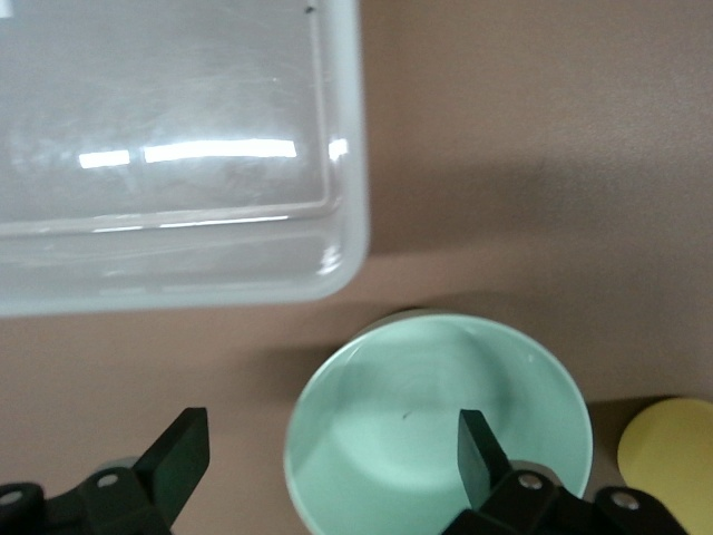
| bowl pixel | (440, 418) |
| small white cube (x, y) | Not in frame |
